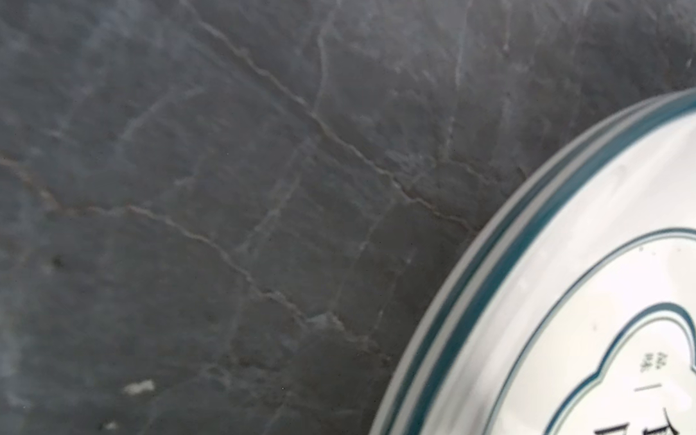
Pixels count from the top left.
1. I need to know: is the point at (316, 312) over 1.8 inches from the camera?
Yes.
2. Checking: how far is the point at (430, 228) from my camera right now?
3.8 inches.
3. Distance between the point at (202, 300) and the point at (308, 353) please
0.9 inches.
4. Tell me the distance from the viewpoint to the point at (104, 337).
3.1 inches.
5. Is the point at (619, 70) or is the point at (202, 300) the farther one from the camera?
The point at (619, 70).
6. Camera-to-point at (155, 110) range?
3.1 inches.
